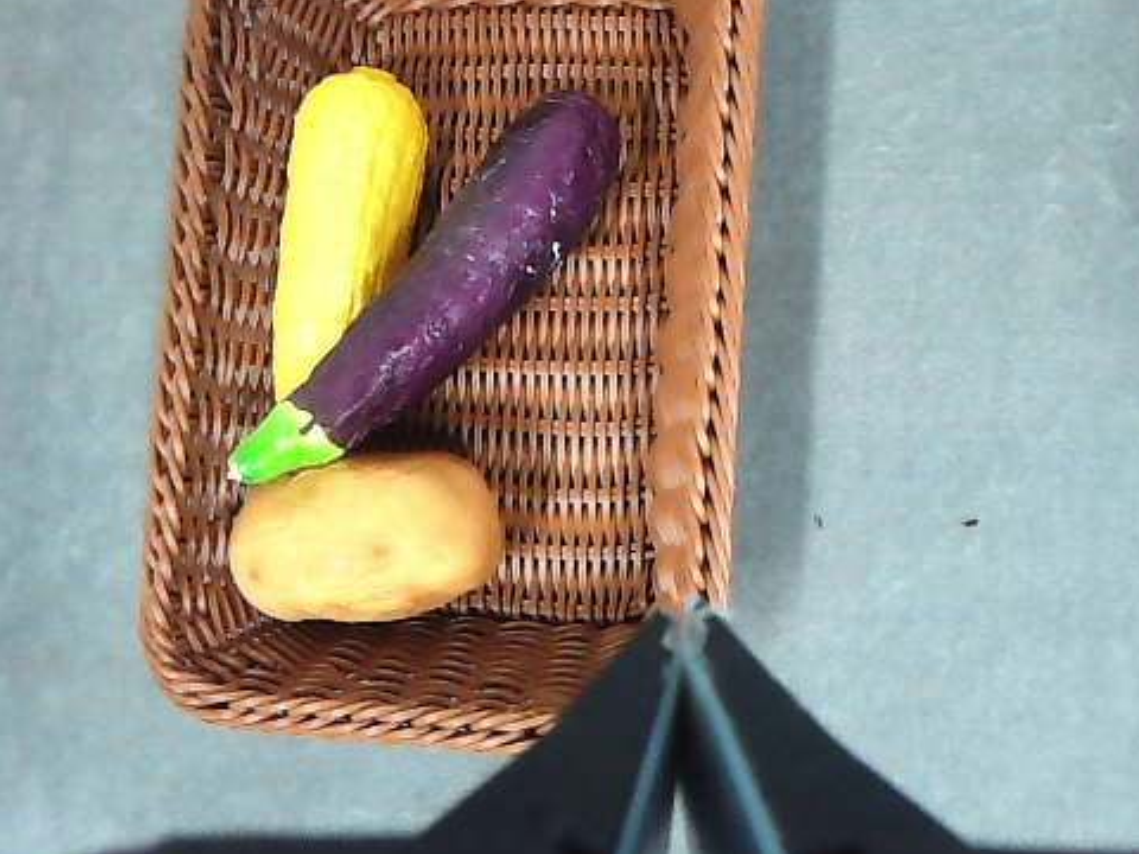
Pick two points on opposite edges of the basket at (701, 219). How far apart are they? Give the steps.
Physical span ≈ 18.8 cm
Opposite edges: (168, 282), (741, 315)
Span in the image = sqrt((741 - 168)^2 + (315 - 282)^2) = 574 px
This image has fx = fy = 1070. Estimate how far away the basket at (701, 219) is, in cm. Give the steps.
Distance = focal length * physical span / span in the image = 1070 * 18.8 / 574 = 35.0 cm
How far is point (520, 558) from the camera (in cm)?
38.6
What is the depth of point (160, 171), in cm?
42.9
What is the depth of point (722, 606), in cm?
32.5
